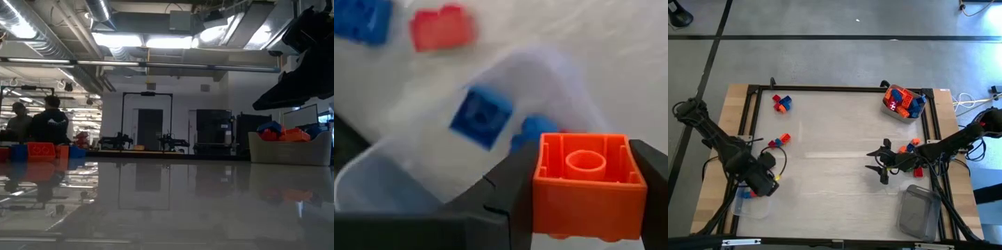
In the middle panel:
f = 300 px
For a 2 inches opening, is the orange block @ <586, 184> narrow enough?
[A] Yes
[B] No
A
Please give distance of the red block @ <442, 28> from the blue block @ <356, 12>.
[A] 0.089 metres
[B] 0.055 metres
B
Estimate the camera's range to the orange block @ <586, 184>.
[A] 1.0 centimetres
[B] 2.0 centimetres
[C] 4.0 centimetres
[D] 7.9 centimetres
D
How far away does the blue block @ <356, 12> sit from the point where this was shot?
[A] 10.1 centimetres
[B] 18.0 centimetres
B
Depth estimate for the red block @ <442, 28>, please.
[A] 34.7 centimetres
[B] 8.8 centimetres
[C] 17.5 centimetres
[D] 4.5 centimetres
C
